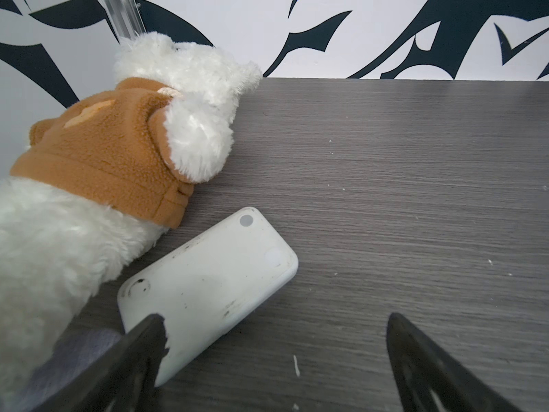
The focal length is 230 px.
distance from camera to point (135, 137)? Round it. Tell me briefly.
Answer:
Close to 14 centimeters.
Determine the distance from point (105, 249) to point (296, 213). Round it. Tell me briefly.
Answer:
Close to 14 centimeters.
Camera-to-point (296, 213) range? Round it. Tell me briefly.
Answer:
Somewhere near 21 centimeters.
Looking at this photo, is point (59, 53) or point (105, 249) farther from where the picture was taken? Answer in a sentence.
Answer:
The more distant is point (59, 53).
Point (302, 55) — depth? Round it. Answer in a sentence.
Answer:
Its depth is about 38 centimeters.
Is point (136, 248) in excess of 9 centimeters from the lens?
Answer:
yes
What is the depth value of point (266, 25)? Round it. Tell me briefly.
Answer:
Roughly 36 centimeters.
